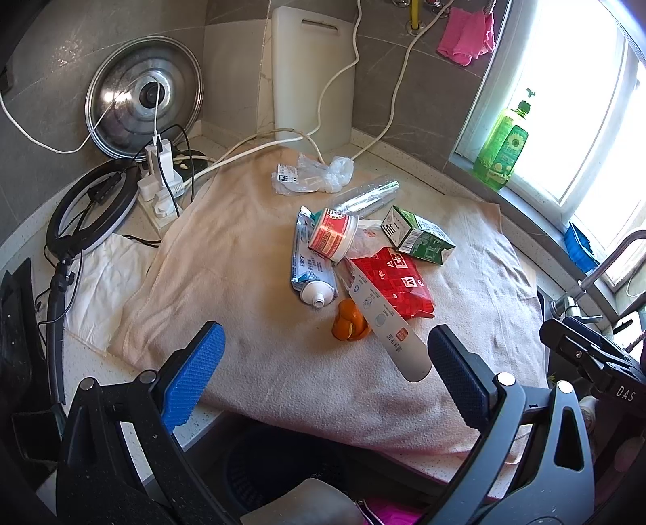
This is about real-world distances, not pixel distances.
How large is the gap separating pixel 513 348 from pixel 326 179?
42.1cm

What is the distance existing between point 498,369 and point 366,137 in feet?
2.026

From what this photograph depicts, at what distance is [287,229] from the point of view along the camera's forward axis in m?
0.372

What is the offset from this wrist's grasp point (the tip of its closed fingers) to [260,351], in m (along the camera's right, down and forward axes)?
(-0.067, 0.067, 0.115)

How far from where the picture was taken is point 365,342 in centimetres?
27.3

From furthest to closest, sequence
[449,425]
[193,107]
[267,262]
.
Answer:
[193,107], [267,262], [449,425]

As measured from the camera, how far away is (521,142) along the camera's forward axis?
0.388 m

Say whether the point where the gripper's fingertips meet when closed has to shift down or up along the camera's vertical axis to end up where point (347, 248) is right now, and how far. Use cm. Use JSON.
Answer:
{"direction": "up", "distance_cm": 4.5}

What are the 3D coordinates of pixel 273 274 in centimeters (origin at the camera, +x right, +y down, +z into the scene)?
(-6.5, 2.3, 31.4)

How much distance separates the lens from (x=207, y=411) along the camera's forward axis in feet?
0.668

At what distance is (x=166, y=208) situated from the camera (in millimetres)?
319

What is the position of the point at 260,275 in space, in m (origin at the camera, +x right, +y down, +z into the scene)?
(-0.081, 0.024, 0.309)

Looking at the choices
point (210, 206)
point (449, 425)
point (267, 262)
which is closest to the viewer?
point (449, 425)

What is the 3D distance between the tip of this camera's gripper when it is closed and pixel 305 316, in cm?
16.0

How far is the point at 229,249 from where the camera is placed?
1.072 ft

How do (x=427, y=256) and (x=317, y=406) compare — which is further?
(x=427, y=256)

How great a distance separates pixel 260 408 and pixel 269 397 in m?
0.015

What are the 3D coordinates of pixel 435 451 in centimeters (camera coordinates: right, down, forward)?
(12.4, 21.7, 19.3)

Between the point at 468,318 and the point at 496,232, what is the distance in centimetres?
29.8

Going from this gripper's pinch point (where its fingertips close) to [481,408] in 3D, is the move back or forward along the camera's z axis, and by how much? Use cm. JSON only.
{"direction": "back", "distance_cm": 7.4}

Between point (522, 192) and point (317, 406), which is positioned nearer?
point (317, 406)

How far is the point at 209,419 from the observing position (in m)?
0.200

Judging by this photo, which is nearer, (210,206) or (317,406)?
(317,406)

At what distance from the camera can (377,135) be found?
0.606 meters

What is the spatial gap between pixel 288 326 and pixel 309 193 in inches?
10.04

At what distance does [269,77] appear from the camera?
14.66 inches

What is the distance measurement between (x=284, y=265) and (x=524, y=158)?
67.8cm
